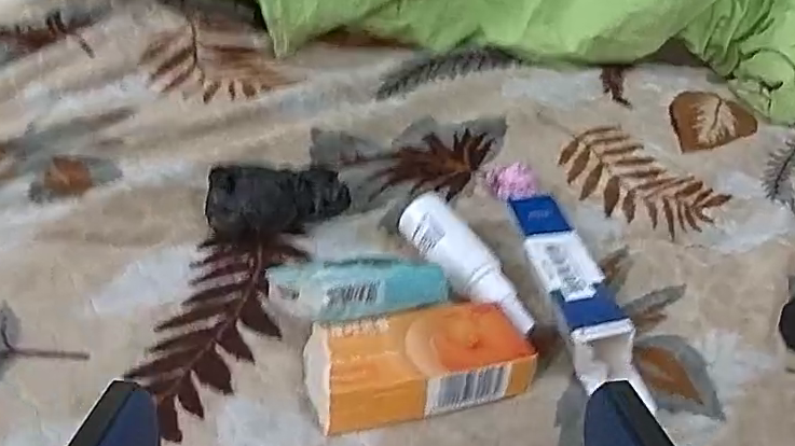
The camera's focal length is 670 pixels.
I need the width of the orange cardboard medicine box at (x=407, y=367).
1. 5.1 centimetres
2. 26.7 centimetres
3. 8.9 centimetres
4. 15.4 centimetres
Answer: 1. 5.1 centimetres
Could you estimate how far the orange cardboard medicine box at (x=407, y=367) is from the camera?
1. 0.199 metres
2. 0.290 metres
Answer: 2. 0.290 metres
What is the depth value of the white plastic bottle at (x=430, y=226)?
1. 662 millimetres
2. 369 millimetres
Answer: 2. 369 millimetres
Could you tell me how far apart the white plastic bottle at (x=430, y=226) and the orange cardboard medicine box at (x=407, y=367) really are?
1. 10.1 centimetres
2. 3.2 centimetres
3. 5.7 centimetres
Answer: 1. 10.1 centimetres
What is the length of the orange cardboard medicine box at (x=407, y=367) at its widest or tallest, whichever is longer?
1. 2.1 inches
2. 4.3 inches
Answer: 2. 4.3 inches
